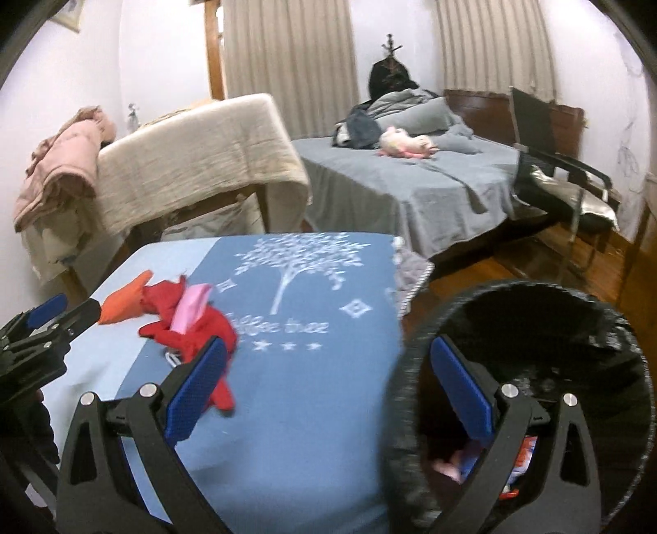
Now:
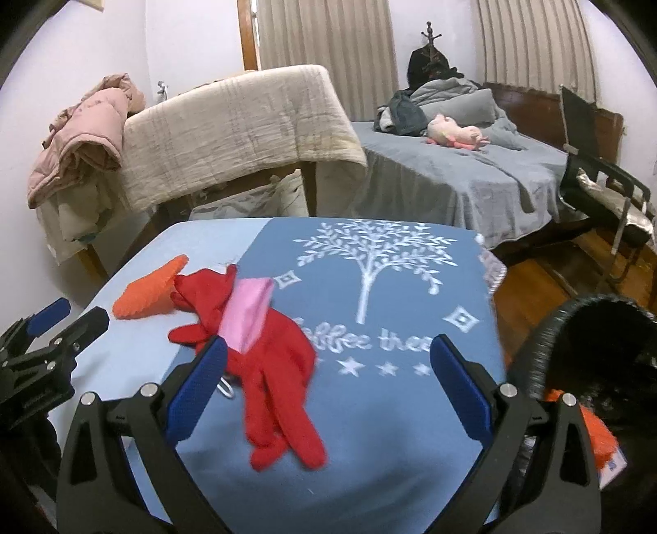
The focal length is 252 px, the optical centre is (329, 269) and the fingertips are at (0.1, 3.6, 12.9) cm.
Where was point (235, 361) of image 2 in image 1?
[178, 340]
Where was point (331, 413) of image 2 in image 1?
[244, 378]
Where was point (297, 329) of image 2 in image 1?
[225, 319]
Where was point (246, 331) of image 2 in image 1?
[189, 321]
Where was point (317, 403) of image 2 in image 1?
[235, 371]
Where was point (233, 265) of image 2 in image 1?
[183, 275]
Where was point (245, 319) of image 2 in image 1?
[188, 313]
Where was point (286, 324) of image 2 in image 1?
[216, 315]
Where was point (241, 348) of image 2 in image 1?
[184, 332]
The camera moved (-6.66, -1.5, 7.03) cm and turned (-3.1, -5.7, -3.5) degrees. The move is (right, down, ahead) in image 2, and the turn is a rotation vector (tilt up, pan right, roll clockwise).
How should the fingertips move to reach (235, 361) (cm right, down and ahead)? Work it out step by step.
In image 1: (178, 340)
Lens distortion: too large to triangulate
Depth ~ 16.6 cm
Right of the camera ~ -6.9 cm
Down from the camera ~ 6.8 cm
From the fingertips = (right, down, depth) - fingertips = (-6.9, 6.8, 16.6) - (0.1, 3.6, 12.9) = (-7.0, 3.2, 3.7) cm
Would closing now pinch that exact spot? no
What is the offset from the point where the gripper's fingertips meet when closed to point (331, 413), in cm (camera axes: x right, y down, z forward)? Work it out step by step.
In image 1: (244, 378)
Lens distortion: too large to triangulate
Depth ~ 15.9 cm
Right of the camera ~ 0.1 cm
Down from the camera ~ 10.3 cm
From the fingertips = (right, down, depth) - fingertips = (0.1, 10.3, 15.9) - (0.1, 3.6, 12.9) = (0.0, 6.7, 3.0) cm
Would closing now pinch that exact spot? no
